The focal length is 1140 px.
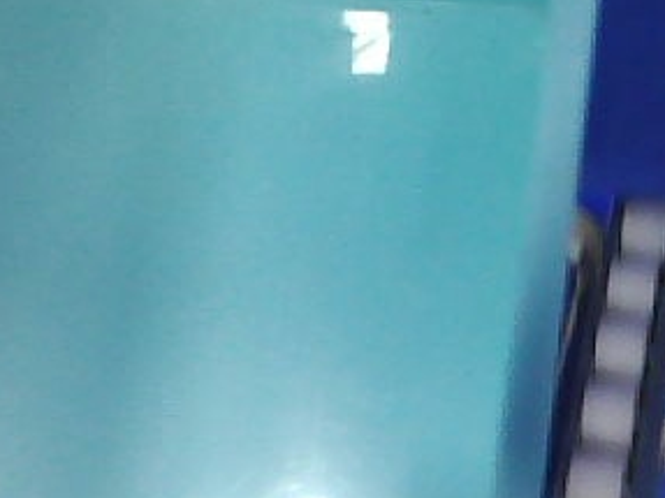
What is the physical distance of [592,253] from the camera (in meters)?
0.551

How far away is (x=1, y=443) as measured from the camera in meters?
0.207

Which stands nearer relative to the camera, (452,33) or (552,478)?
(452,33)

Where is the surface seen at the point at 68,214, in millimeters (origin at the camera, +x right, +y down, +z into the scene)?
(-47, -6, 214)

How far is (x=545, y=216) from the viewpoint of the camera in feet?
0.436

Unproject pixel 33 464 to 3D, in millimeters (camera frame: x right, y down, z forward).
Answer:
(-51, 38, 205)

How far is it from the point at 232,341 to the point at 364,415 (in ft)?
0.087

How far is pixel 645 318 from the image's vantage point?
522 mm

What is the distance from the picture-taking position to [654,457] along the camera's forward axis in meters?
0.478

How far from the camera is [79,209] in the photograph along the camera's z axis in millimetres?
214

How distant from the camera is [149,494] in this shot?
202 mm

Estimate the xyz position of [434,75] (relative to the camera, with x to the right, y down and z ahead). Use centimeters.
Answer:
(2.0, -3.4, 22.3)

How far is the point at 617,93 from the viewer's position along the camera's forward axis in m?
0.496

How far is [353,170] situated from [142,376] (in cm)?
5.2

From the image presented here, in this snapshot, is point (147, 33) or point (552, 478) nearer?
point (147, 33)

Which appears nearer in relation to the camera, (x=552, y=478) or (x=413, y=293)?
(x=413, y=293)

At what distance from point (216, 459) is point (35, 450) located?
32mm

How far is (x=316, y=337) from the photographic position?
20.0cm

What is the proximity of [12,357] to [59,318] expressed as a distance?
0.034ft

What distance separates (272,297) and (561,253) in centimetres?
8.1

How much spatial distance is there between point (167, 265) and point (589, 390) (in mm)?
332

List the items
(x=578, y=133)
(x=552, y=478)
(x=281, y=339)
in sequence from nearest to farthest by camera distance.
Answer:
(x=578, y=133) < (x=281, y=339) < (x=552, y=478)

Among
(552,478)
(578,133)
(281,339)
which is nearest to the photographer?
(578,133)
